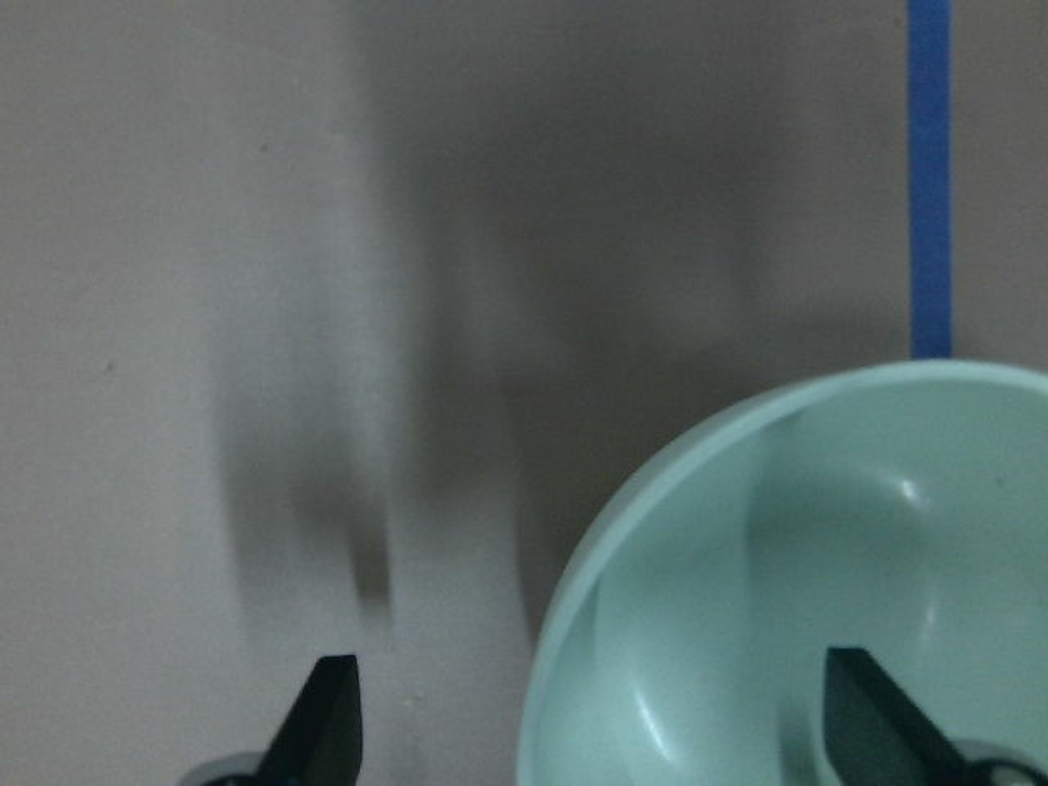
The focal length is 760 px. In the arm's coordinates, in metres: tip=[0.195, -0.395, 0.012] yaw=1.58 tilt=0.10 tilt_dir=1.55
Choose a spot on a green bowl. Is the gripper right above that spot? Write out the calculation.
Green bowl: pixel (857, 508)
Where the gripper would land: (587, 668)
Offset right in the picture: about 0.065 m
Offset up in the picture: about 0.028 m
Picture right, in the arm's axes = (cos(yaw), sin(yaw)) = (cos(1.58), sin(1.58)) = (-0.009, 1.000)
Picture up, in the arm's axes = (-sin(yaw), cos(yaw)) = (-1.000, -0.009)
Move = offset right * picture right + offset up * picture up = 0.065 * (-0.009, 1.000) + 0.028 * (-1.000, -0.009) = (-0.029, 0.065) m
Target = tip + move = (0.195, -0.395) + (-0.029, 0.065) = (0.166, -0.330) m
Distance to move = sqrt((-0.029)^2 + 0.065^2) = 0.071 m
Lined up (within 0.02 m)? 0.071 >= 0.02, so no
